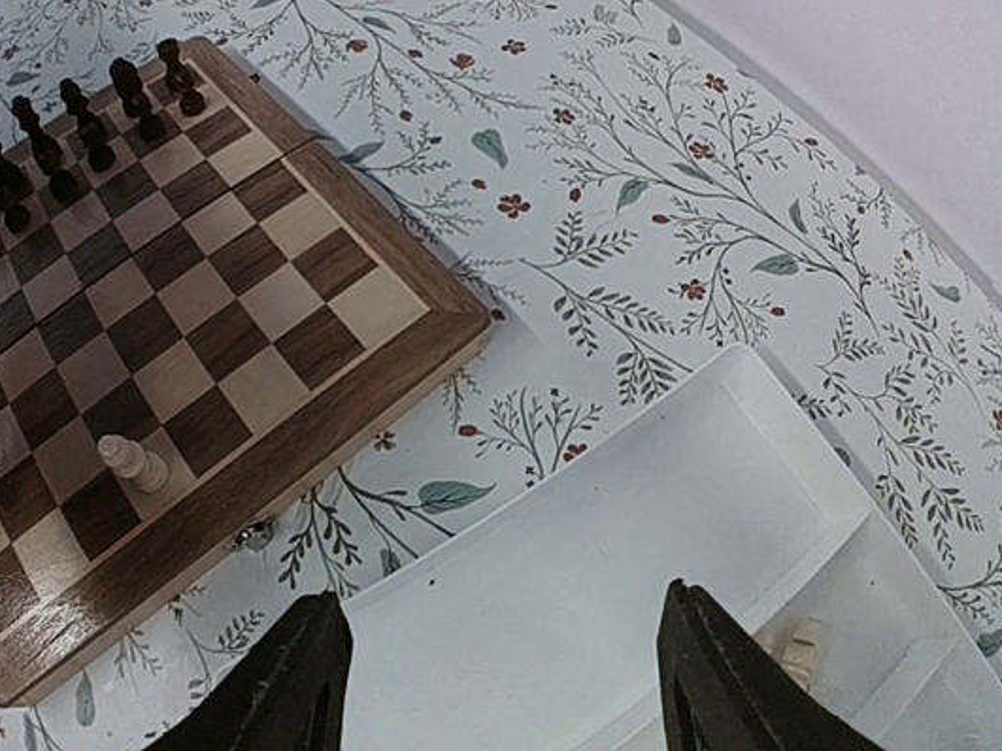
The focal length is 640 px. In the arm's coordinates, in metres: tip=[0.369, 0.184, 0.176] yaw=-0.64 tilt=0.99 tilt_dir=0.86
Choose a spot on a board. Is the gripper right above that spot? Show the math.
Board: pixel (227, 308)
Spot straight below the gripper: (463, 636)
Error right in the picture ≈ -0.109 m
Error up in the picture ≈ 0.136 m
Picture right, in the arm's axes = (cos(yaw), sin(yaw)) = (cos(-0.64), sin(-0.64)) = (0.802, -0.597)
Picture up, in the arm's axes = (-sin(yaw), cos(yaw)) = (0.597, 0.802)
Move = error right × picture right + error up × picture up = -0.109 × (0.802, -0.597) + 0.136 × (0.597, 0.802) = (-0.006, 0.174) m
Target = tip + move = (0.369, 0.184) + (-0.006, 0.174) = (0.363, 0.358) m
Length of the move = √((-0.006)² + 0.174²) = 0.174 m
Lined up (within 0.02 m)? 0.174 ≥ 0.02, so no
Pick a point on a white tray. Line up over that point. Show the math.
White tray: pixel (512, 642)
Spot straight below the gripper: (463, 636)
Error right in the picture ≈ 0.020 m
Error up in the picture ≈ -0.003 m
Picture right, in the arm's axes = (cos(yaw), sin(yaw)) = (cos(-0.64), sin(-0.64)) = (0.802, -0.597)
Picture up, in the arm's axes = (-sin(yaw), cos(yaw)) = (0.597, 0.802)
Move = error right × picture right + error up × picture up = 0.020 × (0.802, -0.597) + (-0.003) × (0.597, 0.802) = (0.014, -0.014) m
Target = tip + move = (0.369, 0.184) + (0.014, -0.014) = (0.383, 0.170) m
Length of the move = √(0.014² + (-0.014)²) = 0.01980 m
Lined up before moving (within 0.02 m)? 0.01980 < 0.02, so yes
